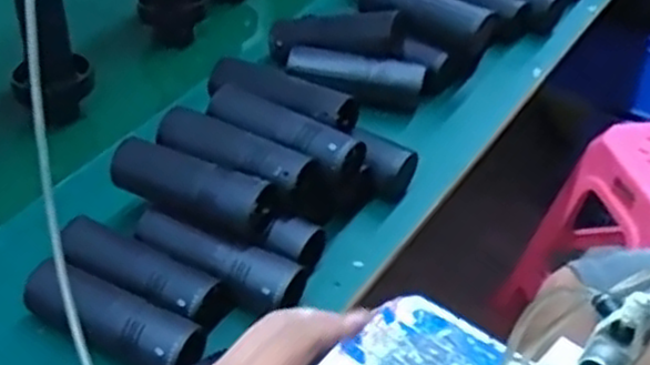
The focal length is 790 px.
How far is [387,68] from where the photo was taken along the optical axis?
1.004 m

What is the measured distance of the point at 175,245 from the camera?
0.718 metres

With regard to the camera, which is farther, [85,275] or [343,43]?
[343,43]

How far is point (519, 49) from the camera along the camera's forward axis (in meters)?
1.187

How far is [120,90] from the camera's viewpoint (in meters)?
1.092

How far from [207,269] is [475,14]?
0.521m

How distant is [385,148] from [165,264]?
276 millimetres

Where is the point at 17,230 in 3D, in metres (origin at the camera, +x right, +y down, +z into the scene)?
(-0.308, 0.046, 0.757)

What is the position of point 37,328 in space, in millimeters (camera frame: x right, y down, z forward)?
(-266, 135, 695)

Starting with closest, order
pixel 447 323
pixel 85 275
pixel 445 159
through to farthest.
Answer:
pixel 85 275 → pixel 447 323 → pixel 445 159

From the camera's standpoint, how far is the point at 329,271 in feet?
2.562

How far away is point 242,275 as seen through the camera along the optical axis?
27.66 inches

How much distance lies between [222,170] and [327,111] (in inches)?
5.86

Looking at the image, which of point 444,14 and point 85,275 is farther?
point 444,14

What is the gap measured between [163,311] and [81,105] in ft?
1.306

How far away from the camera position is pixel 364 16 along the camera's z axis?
3.460 feet

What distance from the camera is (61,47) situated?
2.889ft

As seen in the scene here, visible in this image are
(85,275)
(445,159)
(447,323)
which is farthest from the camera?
(445,159)

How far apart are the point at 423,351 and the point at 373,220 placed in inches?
6.61

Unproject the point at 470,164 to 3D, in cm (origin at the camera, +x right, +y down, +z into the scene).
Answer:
(16.0, -1.8, 95.1)

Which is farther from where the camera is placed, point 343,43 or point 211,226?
point 343,43

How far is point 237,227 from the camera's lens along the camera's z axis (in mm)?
716

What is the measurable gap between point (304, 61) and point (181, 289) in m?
0.428
